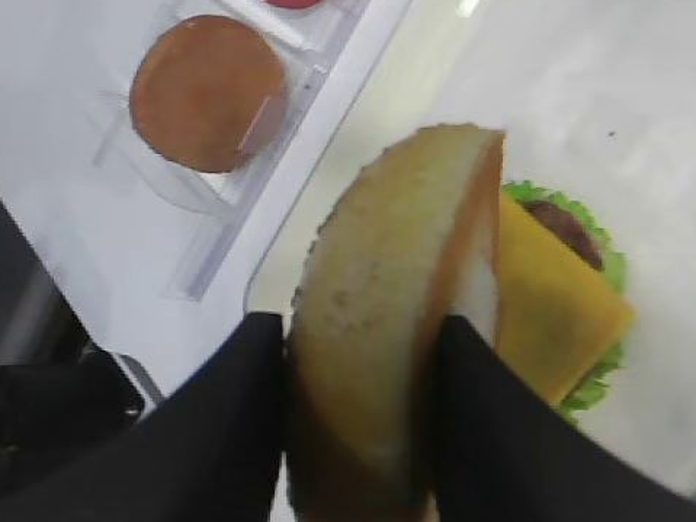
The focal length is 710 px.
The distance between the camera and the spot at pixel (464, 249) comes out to 12 cm.
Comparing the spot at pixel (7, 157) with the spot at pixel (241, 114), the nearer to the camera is the spot at pixel (241, 114).
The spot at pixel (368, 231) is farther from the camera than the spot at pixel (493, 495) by 3 cm.
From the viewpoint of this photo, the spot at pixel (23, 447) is 49 cm away.
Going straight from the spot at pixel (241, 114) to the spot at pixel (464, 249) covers 34 cm.
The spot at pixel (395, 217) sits 11 cm from the camera.
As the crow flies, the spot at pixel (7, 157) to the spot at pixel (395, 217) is 68 cm.
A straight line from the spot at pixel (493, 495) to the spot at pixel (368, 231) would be 5 cm long.
